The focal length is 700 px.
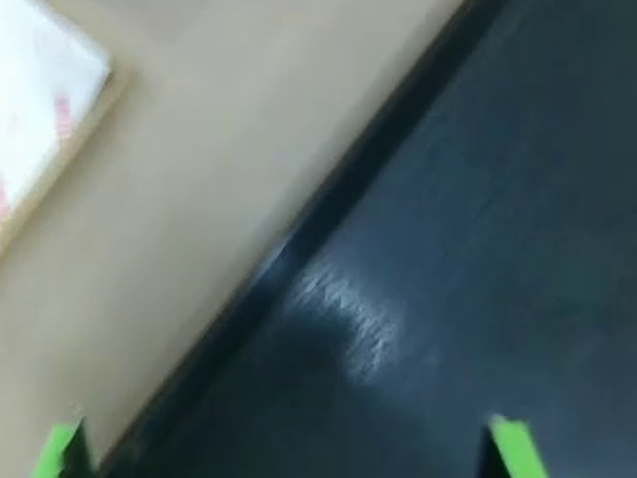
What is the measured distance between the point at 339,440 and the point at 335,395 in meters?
0.020

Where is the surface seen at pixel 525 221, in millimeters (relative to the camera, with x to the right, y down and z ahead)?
(91, -8, 298)

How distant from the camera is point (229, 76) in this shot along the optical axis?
0.283 metres

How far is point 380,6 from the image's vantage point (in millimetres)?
291

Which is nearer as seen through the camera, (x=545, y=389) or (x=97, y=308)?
(x=97, y=308)

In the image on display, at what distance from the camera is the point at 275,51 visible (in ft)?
0.935

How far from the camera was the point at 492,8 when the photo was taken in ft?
0.945

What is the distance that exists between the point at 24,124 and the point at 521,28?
0.219 meters

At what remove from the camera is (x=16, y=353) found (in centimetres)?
27.4

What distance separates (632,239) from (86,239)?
24.4 cm

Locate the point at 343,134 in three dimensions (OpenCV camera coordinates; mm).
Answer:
(11, -43, 290)

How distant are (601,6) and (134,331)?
25.8 cm

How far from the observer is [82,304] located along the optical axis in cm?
27.7

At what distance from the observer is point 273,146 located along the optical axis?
0.286 meters

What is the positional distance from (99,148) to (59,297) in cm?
6.4

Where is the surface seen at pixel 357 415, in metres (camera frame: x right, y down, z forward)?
(0.017, 0.074, 0.290)

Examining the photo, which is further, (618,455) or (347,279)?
(618,455)

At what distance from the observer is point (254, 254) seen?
0.939 feet

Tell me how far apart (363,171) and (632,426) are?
0.599 feet

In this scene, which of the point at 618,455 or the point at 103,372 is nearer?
the point at 103,372

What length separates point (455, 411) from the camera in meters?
0.297
